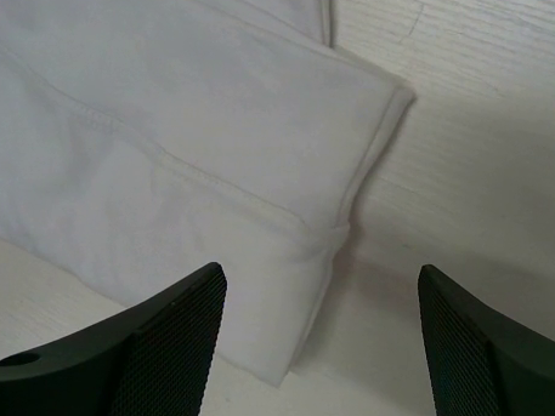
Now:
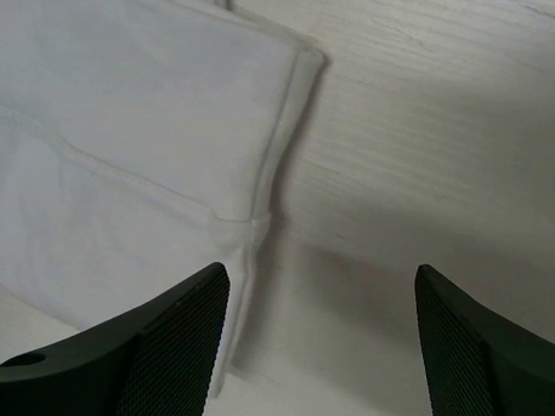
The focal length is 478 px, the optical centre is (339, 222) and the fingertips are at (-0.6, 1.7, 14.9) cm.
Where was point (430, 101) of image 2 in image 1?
[499, 137]
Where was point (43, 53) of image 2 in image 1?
[152, 72]
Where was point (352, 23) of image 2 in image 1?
[439, 69]
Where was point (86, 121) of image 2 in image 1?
[185, 133]
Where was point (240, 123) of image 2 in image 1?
[334, 145]
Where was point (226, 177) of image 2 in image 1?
[317, 190]
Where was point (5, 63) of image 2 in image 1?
[113, 77]
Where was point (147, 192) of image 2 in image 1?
[238, 198]
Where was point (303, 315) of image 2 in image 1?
[367, 315]
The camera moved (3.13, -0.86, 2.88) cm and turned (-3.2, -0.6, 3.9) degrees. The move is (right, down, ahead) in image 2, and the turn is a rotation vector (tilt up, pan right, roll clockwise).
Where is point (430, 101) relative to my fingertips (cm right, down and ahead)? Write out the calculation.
Match in image 1: (499, 137)
Lens distortion: small
Without the rotation = (499, 137) rotated by (3.2, 0.6, -3.9) degrees = (499, 98)
Shift in x = 499 - 430 = 69 px
Pixels from centre = 499 - 339 = 160 px
Depth = (focal length * move right - pixels from centre * move ahead) / shift = (478 * 3.13 - 160 * 2.88) / 69 = (1496.14 - 460.8) / 69 = 1035.34 / 69 = 15.0 cm
Right of the camera = (x - centre x) * depth / focal length = (430 - 339) * 15.0 / 478 = 2.9 cm
Down from the camera = (y - centre y) * depth / focal length = (101 - 222) * 15.0 / 478 = -3.8 cm
From the fingertips = (right, down, depth) - fingertips = (2.9, -3.8, 15.0) - (-0.6, 1.7, 14.9) = (3.5, -5.5, 0.1) cm
Is that point where the fingertips would close? no
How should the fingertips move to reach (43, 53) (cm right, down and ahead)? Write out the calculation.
Match in image 1: (152, 72)
Lens distortion: small
Without the rotation = (152, 72) rotated by (3.2, 0.6, -3.9) degrees = (144, 56)
Shift in x = 144 - 43 = 101 px
Pixels from centre = 144 - 339 = -195 px
Depth = (focal length * move right - pixels from centre * move ahead) / shift = (478 * 3.13 - (-195) * 2.88) / 101 = (1496.14 - (-561.6)) / 101 = 2057.74 / 101 = 20.4 cm
Right of the camera ~ -12.8 cm
Down from the camera ~ -7.3 cm
From the fingertips = (right, down, depth) - fingertips = (-12.8, -7.3, 20.4) - (-0.6, 1.7, 14.9) = (-12.2, -9.0, 5.5) cm
Is that point where the fingertips would close? no
